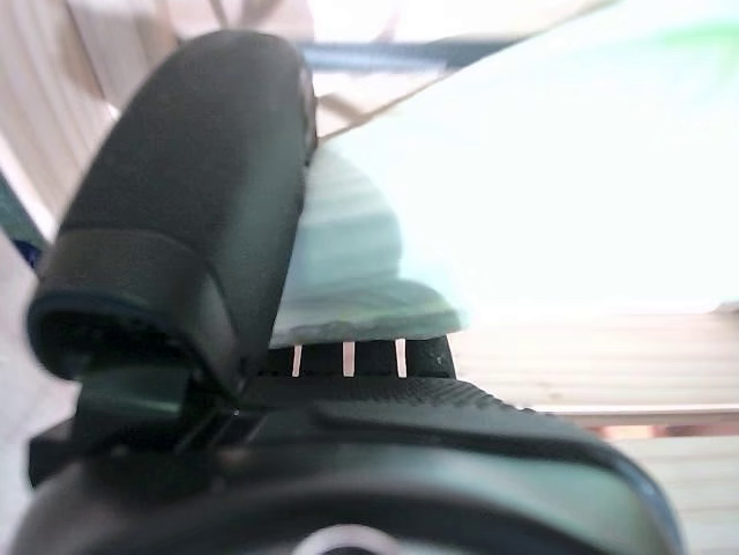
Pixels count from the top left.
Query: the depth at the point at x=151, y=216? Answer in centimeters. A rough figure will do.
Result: 5 cm.
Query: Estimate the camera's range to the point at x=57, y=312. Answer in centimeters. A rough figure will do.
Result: 4 cm.
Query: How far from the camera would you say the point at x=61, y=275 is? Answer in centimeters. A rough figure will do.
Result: 4 cm.
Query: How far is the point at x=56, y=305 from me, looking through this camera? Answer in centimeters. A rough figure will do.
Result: 4 cm.
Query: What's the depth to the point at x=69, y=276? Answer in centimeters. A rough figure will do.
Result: 4 cm.
